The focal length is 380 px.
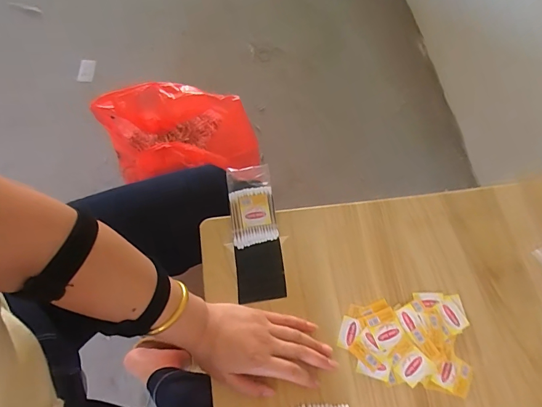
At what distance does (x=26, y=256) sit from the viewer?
25.4 centimetres

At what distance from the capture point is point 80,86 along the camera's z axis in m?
1.195

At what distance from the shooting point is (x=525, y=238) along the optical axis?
0.529 m

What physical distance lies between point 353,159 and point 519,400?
3.406ft

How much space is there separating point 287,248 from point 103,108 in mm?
627

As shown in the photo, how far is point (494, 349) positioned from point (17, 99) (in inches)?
49.41

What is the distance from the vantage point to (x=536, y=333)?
480 millimetres

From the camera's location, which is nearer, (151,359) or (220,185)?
(220,185)

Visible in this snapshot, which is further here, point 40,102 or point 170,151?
point 40,102

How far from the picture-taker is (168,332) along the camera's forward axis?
0.389m

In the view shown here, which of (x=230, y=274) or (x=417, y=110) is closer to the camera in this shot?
(x=230, y=274)

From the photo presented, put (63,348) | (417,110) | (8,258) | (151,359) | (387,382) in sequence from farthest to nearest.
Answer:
(417,110)
(151,359)
(387,382)
(63,348)
(8,258)

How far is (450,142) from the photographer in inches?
48.92

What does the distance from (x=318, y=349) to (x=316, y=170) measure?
1.002m

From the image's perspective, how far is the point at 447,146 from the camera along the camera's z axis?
1256 mm

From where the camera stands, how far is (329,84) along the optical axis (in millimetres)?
1304

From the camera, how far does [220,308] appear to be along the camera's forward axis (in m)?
0.456

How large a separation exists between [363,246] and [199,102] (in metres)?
0.527

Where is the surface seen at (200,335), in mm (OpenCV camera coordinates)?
(-77, 143, 407)

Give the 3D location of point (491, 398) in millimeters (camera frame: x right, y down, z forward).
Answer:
(256, 226, 455)

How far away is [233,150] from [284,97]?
41.2 cm

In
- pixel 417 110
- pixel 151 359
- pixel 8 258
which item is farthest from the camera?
pixel 417 110

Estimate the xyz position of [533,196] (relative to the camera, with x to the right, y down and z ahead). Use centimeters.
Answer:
(36.9, -1.0, 55.4)
